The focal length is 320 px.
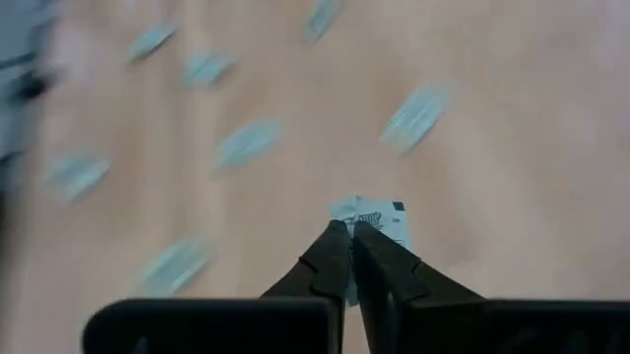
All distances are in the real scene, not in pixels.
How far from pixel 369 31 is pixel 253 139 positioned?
6.75 inches

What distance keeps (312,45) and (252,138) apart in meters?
0.126

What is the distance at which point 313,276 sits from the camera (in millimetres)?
67

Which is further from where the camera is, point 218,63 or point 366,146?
point 218,63

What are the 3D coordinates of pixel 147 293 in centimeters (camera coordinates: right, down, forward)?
(-14.2, 9.6, 26.7)

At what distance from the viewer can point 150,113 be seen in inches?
13.56

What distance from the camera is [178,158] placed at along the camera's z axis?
316mm

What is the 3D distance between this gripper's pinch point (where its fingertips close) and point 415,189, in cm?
17.6

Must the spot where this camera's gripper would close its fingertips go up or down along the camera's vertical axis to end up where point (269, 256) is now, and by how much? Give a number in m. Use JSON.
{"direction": "down", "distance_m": 0.045}

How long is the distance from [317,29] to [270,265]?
258 millimetres

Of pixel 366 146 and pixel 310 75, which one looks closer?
pixel 366 146

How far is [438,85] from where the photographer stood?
0.305 m

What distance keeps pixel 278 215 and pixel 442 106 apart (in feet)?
0.591

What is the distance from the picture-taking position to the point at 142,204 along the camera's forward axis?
0.992 ft

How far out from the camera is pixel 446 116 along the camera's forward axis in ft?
0.953

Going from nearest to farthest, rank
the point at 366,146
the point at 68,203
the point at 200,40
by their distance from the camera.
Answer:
the point at 366,146, the point at 68,203, the point at 200,40

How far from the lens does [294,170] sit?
29.2cm

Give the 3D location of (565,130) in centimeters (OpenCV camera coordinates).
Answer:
(21.2, -4.2, 26.9)

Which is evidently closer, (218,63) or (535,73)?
(535,73)

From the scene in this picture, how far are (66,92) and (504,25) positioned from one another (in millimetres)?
494

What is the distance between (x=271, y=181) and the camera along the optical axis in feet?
0.956

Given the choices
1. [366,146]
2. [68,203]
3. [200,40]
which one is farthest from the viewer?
[200,40]

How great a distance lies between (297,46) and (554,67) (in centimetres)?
25.1

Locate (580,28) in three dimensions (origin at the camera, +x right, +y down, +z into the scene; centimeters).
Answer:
(25.5, -14.7, 30.6)

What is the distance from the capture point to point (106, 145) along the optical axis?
336 mm

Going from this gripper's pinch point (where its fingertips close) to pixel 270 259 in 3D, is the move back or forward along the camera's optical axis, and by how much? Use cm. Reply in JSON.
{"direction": "forward", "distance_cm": 15.5}

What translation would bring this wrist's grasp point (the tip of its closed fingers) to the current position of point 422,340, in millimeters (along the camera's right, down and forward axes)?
(7, 8, -57)
